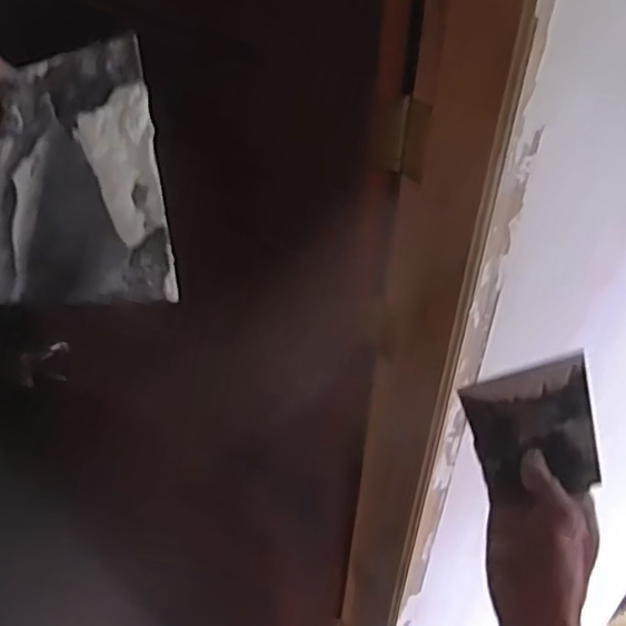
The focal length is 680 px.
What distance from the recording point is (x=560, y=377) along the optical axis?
513 millimetres

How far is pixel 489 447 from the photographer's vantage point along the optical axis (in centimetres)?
50.5

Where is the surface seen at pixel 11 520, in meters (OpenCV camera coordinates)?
(-0.807, 0.562, 1.847)

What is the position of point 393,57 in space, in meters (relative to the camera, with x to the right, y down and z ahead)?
(0.071, -0.222, 0.598)

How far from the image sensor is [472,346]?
2.218 ft

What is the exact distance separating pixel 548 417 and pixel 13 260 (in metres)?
0.385

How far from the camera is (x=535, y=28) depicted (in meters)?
0.490

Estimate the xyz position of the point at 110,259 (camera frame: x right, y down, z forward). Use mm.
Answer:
(-76, -20, 261)

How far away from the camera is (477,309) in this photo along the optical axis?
647 millimetres

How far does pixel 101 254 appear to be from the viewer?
261 millimetres

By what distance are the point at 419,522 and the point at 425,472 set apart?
0.098 meters

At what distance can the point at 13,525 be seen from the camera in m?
1.834

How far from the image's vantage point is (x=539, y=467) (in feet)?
1.572

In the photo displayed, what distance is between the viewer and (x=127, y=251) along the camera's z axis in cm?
26.1
